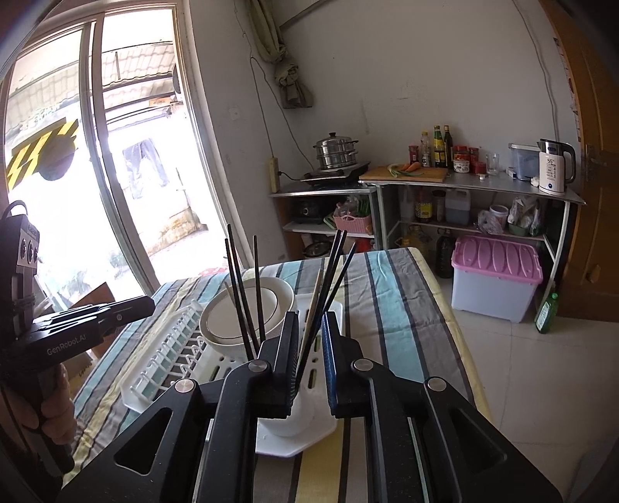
1. what is distance of the point at <134, 255> to the camera
[A] 4996mm
[B] 2273mm
[C] 1034mm
C
2. What's the camera's distance to the point at <211, 93>?
[A] 606mm
[B] 1072mm
B
3. How far away from the viewer does the point at <361, 457> sit?
[A] 337mm
[B] 186mm
B
4. Given the point at <373, 358> and the point at <503, 255>, return the one closer to the camera.
[A] the point at <373, 358>
[B] the point at <503, 255>
A
